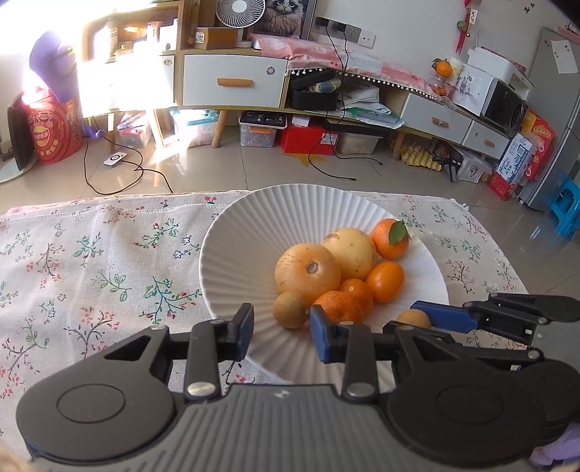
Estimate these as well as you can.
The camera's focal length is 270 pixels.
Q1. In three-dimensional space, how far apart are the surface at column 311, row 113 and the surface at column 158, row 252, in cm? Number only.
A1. 91.4

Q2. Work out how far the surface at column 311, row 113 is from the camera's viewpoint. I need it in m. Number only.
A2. 0.952

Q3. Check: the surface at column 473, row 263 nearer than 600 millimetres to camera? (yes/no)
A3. Yes.

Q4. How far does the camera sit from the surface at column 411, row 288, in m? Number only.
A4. 0.223

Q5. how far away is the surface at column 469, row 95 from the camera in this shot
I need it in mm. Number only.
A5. 1013

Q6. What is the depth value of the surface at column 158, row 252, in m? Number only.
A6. 0.242

